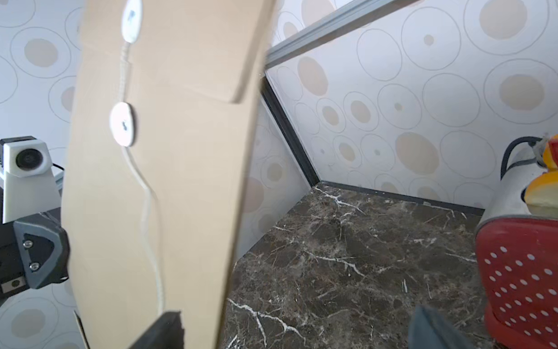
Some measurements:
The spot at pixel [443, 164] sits 614 millimetres from the camera.
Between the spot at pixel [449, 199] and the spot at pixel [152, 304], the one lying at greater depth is the spot at pixel [449, 199].
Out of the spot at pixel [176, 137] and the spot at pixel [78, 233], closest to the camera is the spot at pixel [176, 137].
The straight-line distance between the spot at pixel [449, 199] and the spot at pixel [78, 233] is 671 millimetres.
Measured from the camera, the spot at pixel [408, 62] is 538 millimetres away.
